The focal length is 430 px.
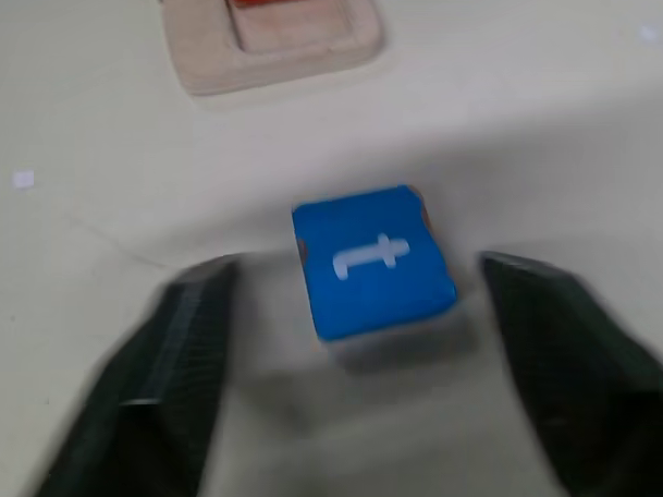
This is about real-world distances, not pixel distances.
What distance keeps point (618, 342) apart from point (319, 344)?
2.14 inches

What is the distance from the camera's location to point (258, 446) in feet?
0.28

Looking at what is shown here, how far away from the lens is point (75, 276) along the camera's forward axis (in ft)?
0.32

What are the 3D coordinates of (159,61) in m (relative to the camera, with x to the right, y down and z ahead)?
(-0.048, -0.052, 0.118)

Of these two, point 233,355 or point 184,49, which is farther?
point 184,49

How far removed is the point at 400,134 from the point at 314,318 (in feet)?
0.18

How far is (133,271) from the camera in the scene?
9.8cm

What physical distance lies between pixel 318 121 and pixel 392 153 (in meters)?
0.02

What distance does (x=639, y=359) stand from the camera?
0.06m

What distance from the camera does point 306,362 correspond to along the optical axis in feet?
0.30

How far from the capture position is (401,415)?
0.09m

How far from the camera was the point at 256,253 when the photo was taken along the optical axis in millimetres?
101

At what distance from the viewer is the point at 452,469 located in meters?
0.08

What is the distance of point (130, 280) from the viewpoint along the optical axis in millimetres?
98

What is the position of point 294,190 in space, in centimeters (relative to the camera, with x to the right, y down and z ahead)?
(-0.9, -1.5, 10.8)

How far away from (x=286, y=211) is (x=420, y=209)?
3.2cm

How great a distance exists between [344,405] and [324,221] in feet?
0.13

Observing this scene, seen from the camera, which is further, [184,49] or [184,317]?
[184,49]

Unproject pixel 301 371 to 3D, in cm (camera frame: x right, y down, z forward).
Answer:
(-0.6, 2.6, 9.1)

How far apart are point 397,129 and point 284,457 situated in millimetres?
83
